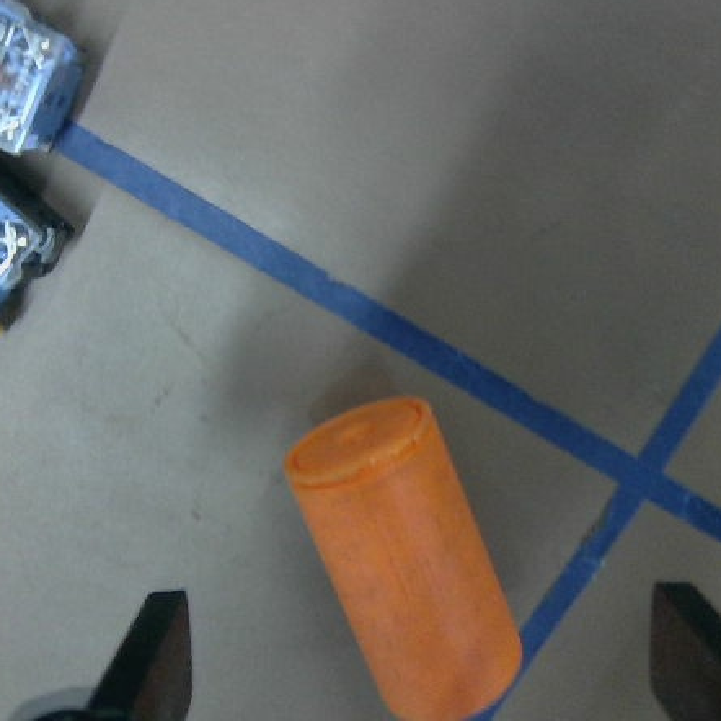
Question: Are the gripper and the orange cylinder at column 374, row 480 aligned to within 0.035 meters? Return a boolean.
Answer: True

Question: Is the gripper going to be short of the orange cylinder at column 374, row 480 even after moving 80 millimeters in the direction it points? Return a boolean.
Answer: False

